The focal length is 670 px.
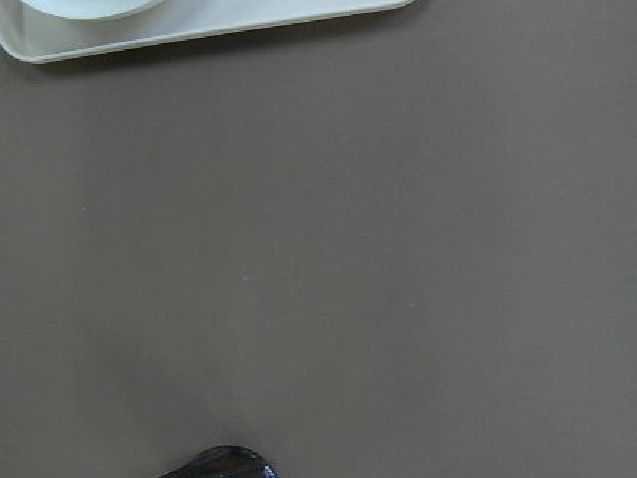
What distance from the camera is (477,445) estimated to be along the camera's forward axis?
0.372m

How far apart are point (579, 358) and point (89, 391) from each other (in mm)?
297

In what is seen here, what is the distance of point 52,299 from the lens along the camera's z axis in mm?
437

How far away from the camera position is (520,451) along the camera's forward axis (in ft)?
1.205

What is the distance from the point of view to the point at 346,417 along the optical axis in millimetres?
388

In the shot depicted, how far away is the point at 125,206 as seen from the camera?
43.4 cm

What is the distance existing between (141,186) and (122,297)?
0.074m

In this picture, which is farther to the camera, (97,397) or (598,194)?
(97,397)

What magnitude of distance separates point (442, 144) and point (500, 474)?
187mm

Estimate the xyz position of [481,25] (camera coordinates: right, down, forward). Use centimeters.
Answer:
(9.4, -12.4, 39.8)

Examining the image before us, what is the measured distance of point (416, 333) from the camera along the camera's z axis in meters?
0.386

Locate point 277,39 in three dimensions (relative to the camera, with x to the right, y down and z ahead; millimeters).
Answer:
(-26, -125, 424)

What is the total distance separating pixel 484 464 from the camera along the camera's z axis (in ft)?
1.215

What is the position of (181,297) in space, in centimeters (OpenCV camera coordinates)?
(-8.7, 3.7, 41.8)

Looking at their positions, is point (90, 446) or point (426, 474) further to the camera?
point (90, 446)

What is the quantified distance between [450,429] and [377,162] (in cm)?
15.9

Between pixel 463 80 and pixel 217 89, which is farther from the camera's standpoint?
pixel 217 89

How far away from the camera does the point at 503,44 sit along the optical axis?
39.4 centimetres

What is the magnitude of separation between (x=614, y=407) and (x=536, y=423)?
40 mm

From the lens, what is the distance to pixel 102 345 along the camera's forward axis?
0.426m

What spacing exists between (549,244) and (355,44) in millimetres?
164
